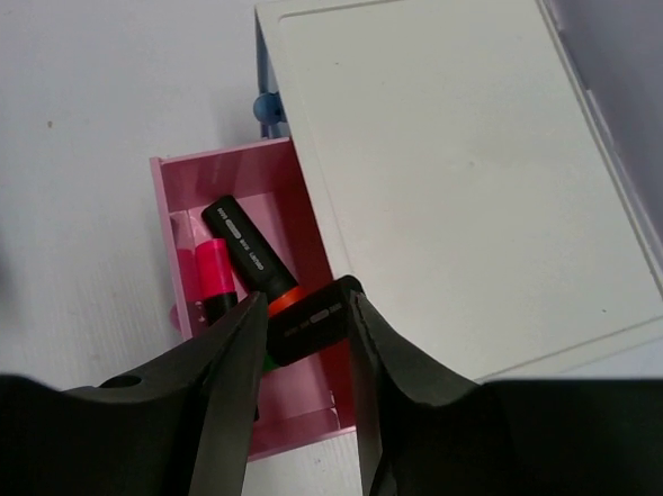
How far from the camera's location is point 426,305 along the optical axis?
0.696ft

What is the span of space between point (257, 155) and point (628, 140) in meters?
0.405

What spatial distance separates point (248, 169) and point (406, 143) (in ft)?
0.293

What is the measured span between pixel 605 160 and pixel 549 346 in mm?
111

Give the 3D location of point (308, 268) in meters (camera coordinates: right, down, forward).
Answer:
(-0.014, 0.013, 0.280)

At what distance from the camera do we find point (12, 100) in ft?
1.209

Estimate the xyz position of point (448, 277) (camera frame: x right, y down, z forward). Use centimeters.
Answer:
(5.7, 1.4, 21.7)

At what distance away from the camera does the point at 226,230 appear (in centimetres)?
26.5

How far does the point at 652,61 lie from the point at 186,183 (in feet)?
1.417

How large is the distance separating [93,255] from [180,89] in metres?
0.164

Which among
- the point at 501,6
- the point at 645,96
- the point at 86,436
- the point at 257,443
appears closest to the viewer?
the point at 86,436

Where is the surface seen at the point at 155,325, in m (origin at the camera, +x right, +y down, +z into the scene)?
(-0.138, 0.061, 0.343)

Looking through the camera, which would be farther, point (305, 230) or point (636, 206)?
point (636, 206)

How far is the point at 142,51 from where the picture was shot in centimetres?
39.6

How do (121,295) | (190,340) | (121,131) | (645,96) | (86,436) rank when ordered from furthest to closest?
(645,96) → (121,131) → (121,295) → (190,340) → (86,436)

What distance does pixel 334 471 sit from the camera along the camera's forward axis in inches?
13.25

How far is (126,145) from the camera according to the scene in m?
0.373

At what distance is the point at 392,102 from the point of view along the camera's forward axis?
0.235 meters

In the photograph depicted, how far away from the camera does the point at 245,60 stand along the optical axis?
1.338 feet

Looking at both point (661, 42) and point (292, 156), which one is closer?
point (292, 156)

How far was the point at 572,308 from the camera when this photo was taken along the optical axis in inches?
8.74

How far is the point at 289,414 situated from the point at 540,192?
0.628 ft
